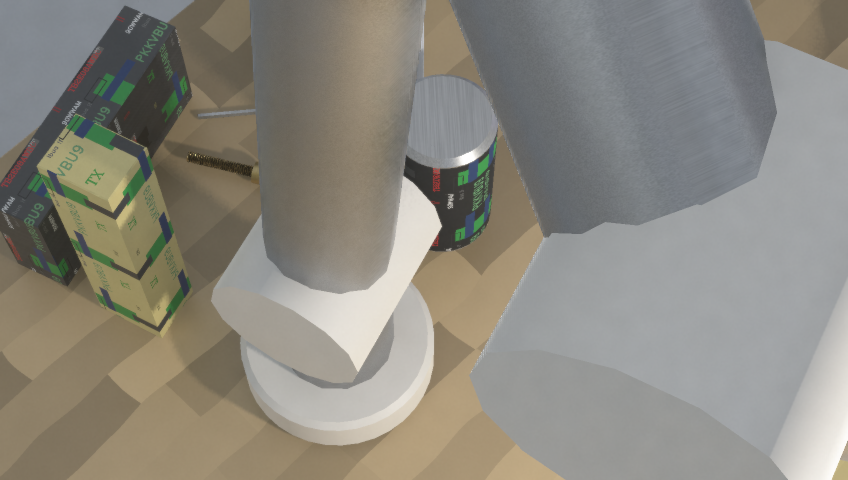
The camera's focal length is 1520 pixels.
From where this photo was taken, how far away is the spot at (290, 411) (cm)?

92.5 centimeters.

Which one is closer to the lens, the spot at (630, 78) or the bolt at (226, 165), in this image?

The spot at (630, 78).

how far away is the can at (453, 156) from the box at (117, 223)
Report lengths in cm.

20.2 centimeters.

Along the camera's viewing axis, how much farther is the can at (453, 156) than the spot at (495, 31) (cm)?

53.3 centimeters.

